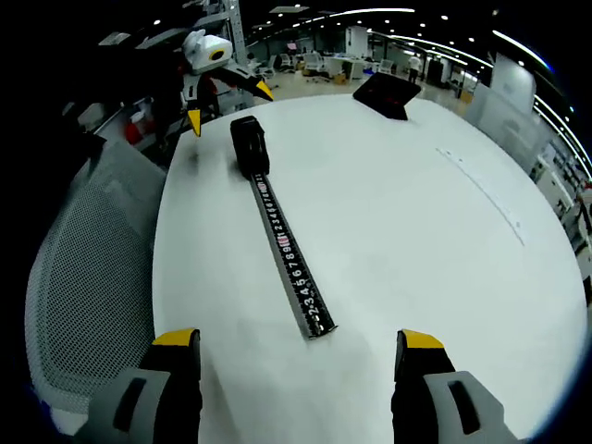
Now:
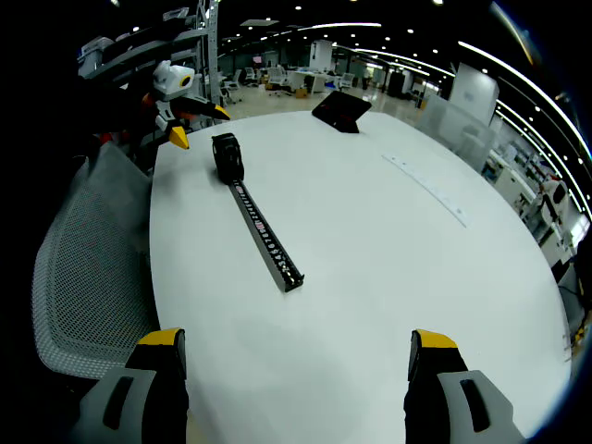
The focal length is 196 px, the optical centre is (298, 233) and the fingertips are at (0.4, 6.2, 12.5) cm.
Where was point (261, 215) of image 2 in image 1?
[283, 220]
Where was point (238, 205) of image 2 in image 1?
[257, 205]
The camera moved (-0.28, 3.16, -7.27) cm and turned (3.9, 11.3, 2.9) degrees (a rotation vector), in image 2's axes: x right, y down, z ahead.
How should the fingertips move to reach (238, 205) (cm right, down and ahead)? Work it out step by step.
Same point in image 1: (257, 205)
Lens distortion: too large to triangulate
Depth by eye ≈ 30.3 cm
Right of the camera ≈ -9.8 cm
Down from the camera ≈ -4.5 cm
Offset = (right, down, depth) − fingertips = (-9.8, -4.5, 30.3) − (0.4, 6.2, 12.5) = (-10.2, -10.7, 17.8) cm
Between the fingers? no
